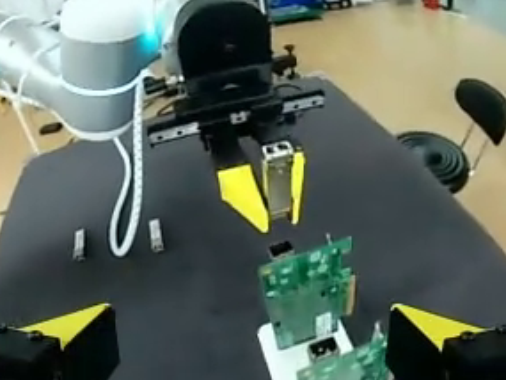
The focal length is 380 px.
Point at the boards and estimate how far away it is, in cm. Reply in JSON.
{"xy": [308, 286], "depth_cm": 25.9}
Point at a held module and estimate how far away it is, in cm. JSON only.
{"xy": [277, 178], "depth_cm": 20.0}
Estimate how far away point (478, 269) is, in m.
0.361
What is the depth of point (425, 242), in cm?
40.6
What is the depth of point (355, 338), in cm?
32.9
